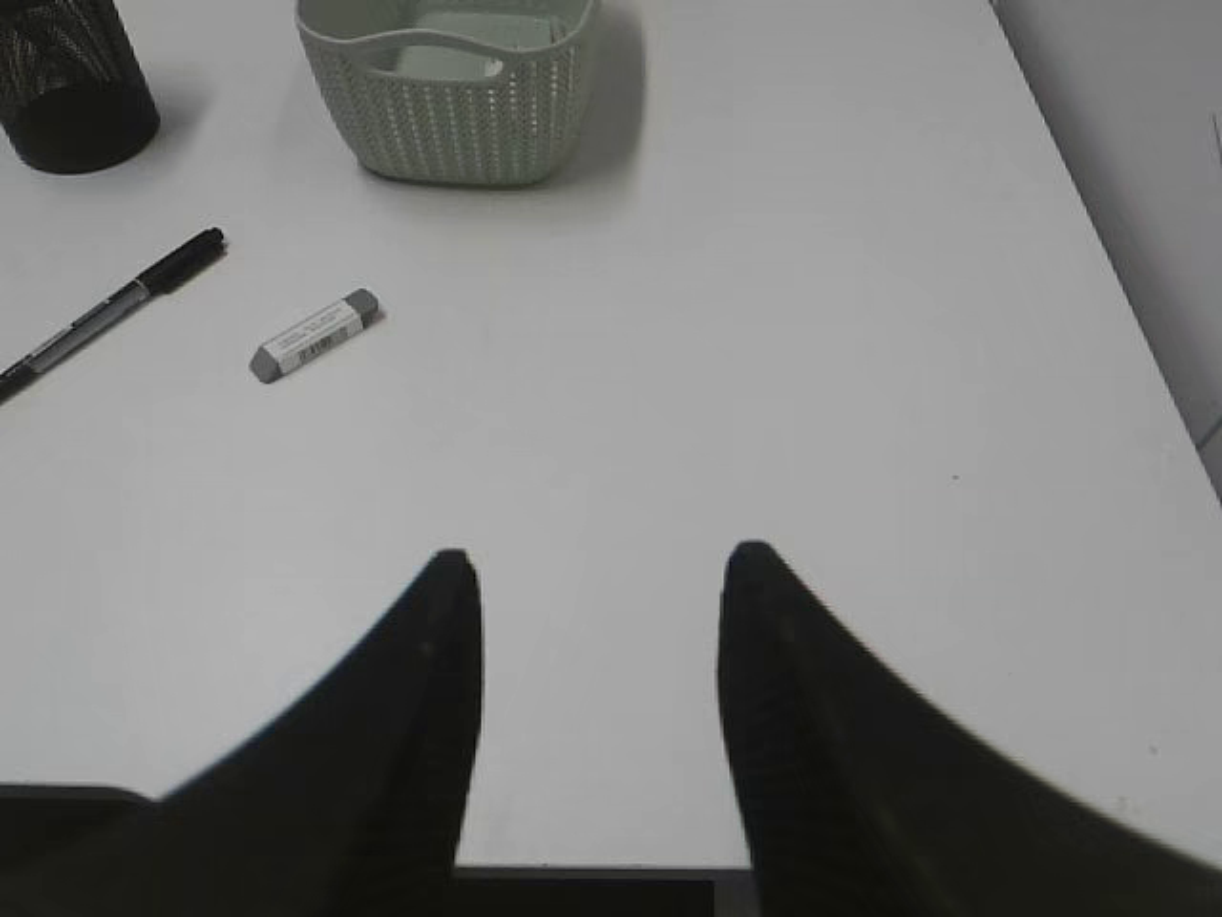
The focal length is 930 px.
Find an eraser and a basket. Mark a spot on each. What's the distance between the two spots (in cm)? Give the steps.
Eraser: at (337, 323), depth ≈ 44.2 cm
Basket: at (443, 90), depth ≈ 46.1 cm
Offset in the image plane ≈ 12.5 cm
Depth offset = 46.1 − 44.2 = 1.9 cm
Distance = √(offset in the image plane² + depth offset²) = √(12.5² + 1.9²) = 12.6 cm
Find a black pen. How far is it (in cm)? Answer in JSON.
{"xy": [188, 258], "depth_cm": 46.9}
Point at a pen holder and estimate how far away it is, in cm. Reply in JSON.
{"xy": [79, 113], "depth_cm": 49.7}
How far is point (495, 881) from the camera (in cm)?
31.4
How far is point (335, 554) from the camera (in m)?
0.379
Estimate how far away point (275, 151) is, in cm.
53.5
